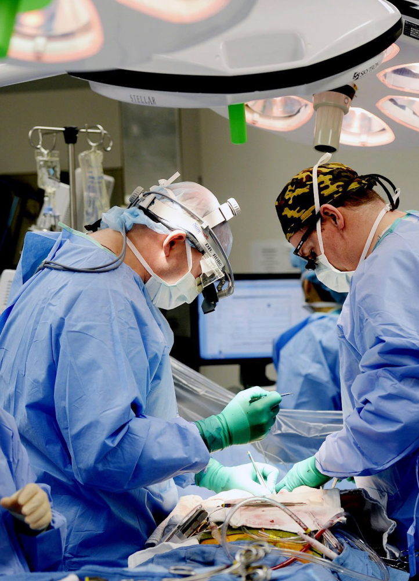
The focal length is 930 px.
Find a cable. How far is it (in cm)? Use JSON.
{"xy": [91, 269], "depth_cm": 166.3}
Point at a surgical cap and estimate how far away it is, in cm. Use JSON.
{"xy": [186, 198], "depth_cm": 182.9}
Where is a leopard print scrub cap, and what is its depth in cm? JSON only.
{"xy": [328, 192], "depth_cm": 189.2}
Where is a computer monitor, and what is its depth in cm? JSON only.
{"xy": [248, 319], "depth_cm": 316.4}
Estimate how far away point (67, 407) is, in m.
1.553
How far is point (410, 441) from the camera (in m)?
1.650
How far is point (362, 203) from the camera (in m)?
1.882
